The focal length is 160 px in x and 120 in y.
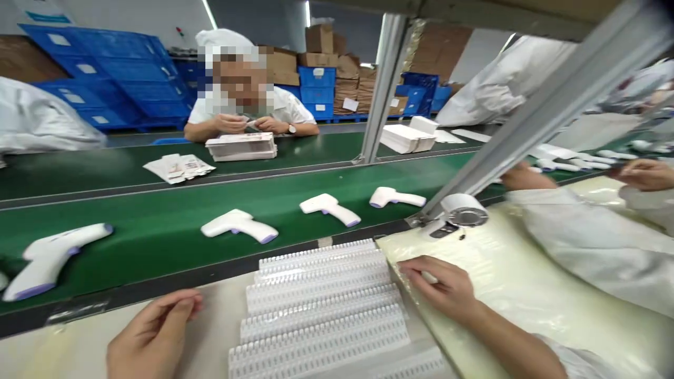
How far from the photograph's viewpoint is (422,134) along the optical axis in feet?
2.323

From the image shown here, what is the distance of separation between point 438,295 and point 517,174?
0.402 meters

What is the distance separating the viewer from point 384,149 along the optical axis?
759 mm

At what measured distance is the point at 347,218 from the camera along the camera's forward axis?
387 millimetres

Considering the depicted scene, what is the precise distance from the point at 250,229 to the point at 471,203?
420 mm

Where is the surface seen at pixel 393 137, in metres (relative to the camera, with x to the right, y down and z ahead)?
(0.217, -0.277, 0.696)

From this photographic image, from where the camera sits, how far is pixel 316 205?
0.411 meters

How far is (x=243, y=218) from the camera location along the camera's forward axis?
364 millimetres

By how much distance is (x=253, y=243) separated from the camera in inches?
13.63

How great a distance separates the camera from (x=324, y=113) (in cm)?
265.5

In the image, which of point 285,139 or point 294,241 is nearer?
point 294,241

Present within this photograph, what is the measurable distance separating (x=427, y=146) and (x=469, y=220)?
0.590 m

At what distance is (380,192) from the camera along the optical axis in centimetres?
46.5

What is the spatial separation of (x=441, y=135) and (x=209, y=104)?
1226 mm

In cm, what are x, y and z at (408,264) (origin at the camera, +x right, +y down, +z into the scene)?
(9.8, 15.2, 24.1)

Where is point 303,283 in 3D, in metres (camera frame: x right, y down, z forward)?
(-0.064, 0.210, 0.267)

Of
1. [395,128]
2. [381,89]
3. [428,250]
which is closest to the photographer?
[428,250]

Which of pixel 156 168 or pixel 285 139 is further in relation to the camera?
pixel 285 139

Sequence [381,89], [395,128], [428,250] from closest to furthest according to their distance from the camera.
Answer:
[428,250] → [381,89] → [395,128]

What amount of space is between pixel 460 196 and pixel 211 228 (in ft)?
1.608

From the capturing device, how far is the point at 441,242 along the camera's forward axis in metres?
0.349

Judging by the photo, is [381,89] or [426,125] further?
[426,125]

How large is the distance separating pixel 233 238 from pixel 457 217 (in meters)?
0.431
